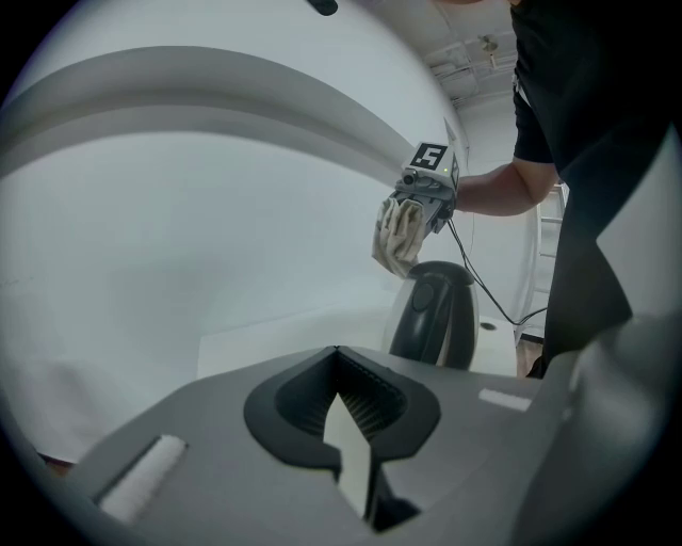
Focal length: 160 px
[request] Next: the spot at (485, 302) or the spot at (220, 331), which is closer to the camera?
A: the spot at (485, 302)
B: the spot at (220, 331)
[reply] B
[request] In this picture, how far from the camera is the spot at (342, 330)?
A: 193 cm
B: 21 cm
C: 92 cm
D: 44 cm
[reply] D
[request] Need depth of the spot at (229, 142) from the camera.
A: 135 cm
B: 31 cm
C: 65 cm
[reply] B
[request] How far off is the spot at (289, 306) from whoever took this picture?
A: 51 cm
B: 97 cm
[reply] A
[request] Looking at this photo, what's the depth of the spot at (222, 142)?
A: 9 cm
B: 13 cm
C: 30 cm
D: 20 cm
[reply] C
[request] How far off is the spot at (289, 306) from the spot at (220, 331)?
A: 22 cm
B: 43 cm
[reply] A
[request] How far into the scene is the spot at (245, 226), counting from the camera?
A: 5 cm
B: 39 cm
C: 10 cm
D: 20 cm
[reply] B
